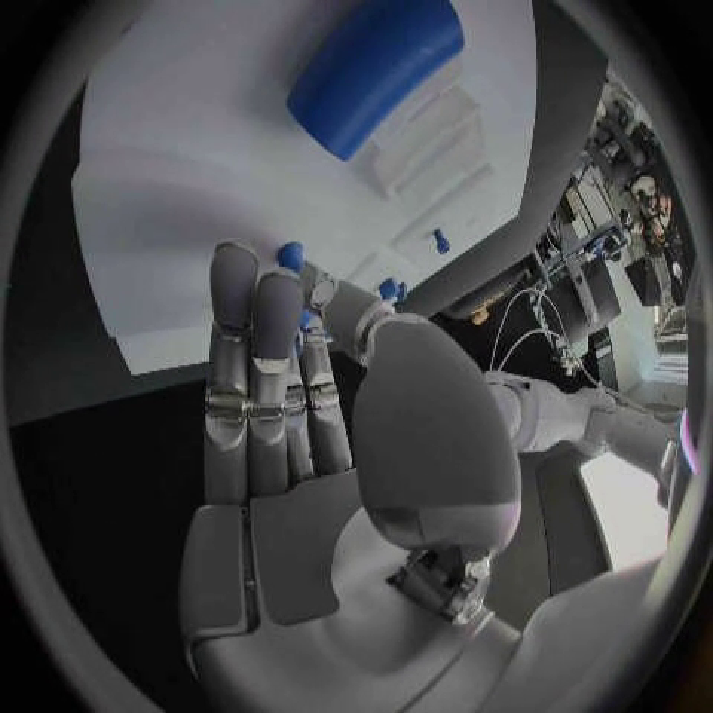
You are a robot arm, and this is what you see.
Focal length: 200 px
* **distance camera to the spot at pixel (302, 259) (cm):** 11.8
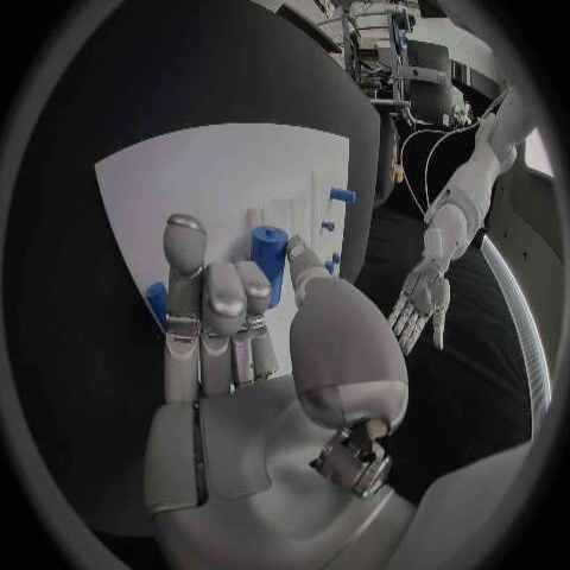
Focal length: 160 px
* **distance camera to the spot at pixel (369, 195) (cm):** 50.3
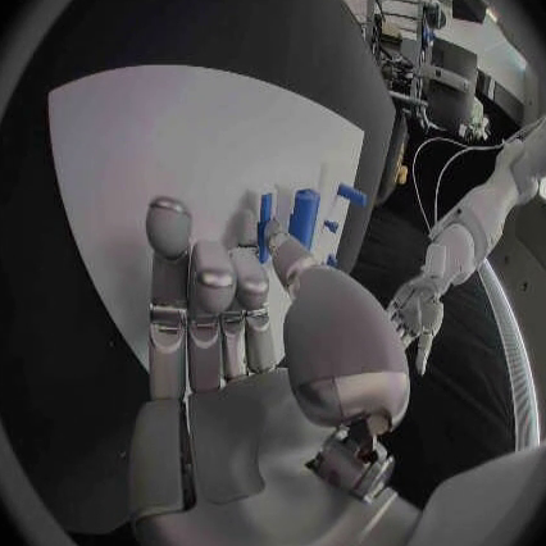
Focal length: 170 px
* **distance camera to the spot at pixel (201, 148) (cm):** 8.5
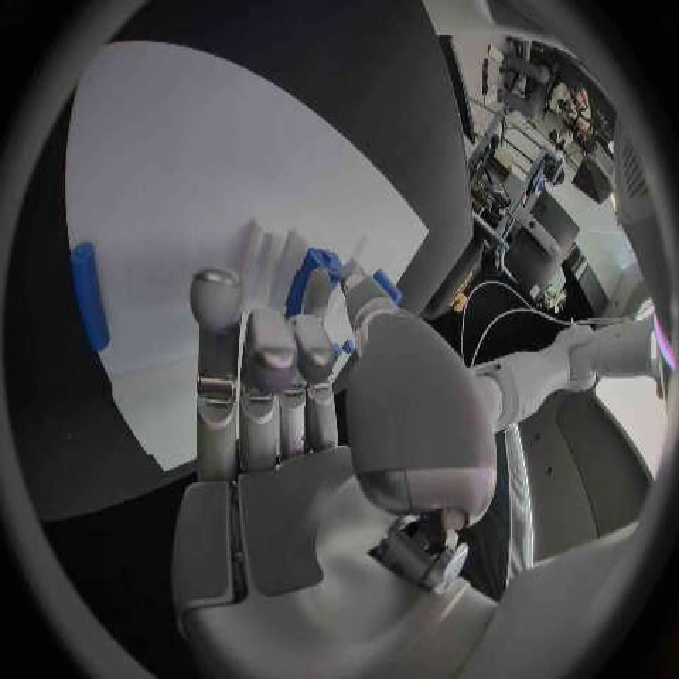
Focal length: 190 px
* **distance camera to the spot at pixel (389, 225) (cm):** 19.9
